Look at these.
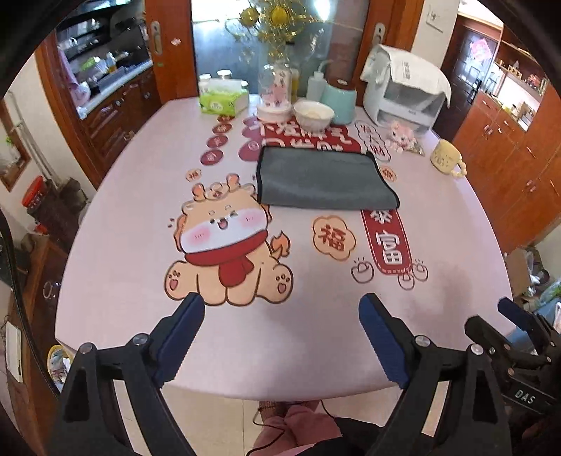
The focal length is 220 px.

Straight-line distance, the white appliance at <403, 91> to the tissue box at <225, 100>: 23 inches.
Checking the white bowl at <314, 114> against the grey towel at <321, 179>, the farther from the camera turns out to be the white bowl.
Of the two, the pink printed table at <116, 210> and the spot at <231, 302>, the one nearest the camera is the spot at <231, 302>.
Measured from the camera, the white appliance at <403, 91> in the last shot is 19 inches away.
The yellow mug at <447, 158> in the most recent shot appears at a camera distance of 19 inches.
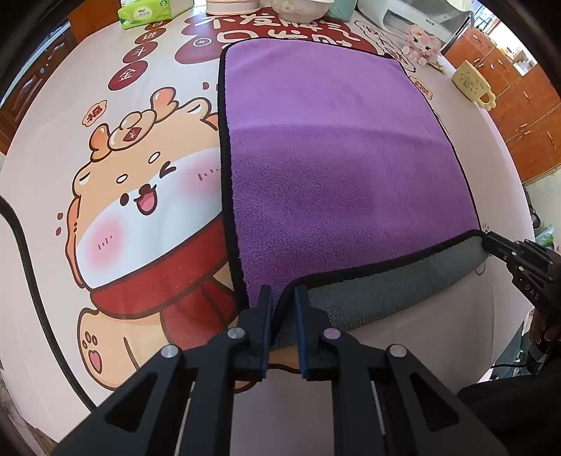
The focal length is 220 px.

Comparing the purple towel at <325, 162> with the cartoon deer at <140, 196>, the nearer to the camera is the cartoon deer.
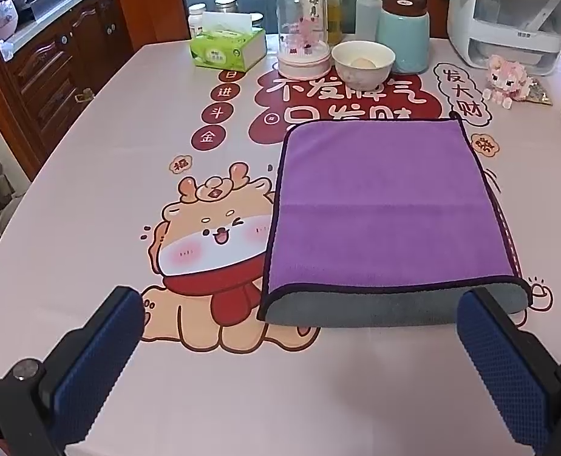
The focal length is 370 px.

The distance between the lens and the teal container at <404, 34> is 23 inches.
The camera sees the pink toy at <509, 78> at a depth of 21 inches.
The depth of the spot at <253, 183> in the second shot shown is 6 inches.
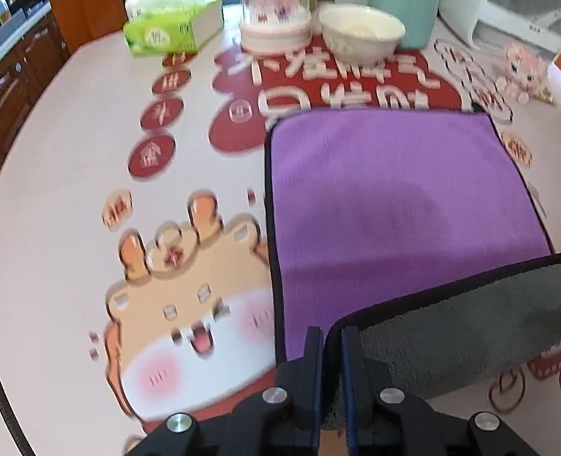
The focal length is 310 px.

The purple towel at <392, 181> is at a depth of 11 inches.
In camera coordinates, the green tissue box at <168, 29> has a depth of 14 inches.
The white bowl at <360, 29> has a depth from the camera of 14 inches.
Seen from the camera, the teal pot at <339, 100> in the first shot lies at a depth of 20 inches.
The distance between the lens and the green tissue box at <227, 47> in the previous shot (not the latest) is 26 inches.
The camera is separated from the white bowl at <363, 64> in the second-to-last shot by 24 inches.
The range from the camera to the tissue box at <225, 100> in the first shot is 21 inches.
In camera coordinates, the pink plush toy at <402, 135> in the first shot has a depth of 20 inches.
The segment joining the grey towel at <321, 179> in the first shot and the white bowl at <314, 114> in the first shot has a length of 10 inches.
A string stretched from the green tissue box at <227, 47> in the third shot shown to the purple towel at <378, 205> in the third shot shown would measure 17 inches.
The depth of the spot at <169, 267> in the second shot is 5 inches.
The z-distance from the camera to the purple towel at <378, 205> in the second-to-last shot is 18 inches.
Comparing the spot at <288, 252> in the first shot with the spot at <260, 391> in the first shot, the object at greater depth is the spot at <288, 252> in the first shot.
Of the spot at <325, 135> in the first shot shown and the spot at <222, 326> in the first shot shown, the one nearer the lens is the spot at <222, 326> in the first shot shown.
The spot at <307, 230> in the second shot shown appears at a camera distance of 6 inches.
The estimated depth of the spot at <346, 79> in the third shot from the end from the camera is 8 inches.
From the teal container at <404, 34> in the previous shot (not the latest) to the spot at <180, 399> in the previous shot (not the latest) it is 26 inches.
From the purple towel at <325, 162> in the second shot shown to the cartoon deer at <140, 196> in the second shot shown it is 6 inches.
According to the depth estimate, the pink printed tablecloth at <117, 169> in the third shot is 22 inches from the camera.
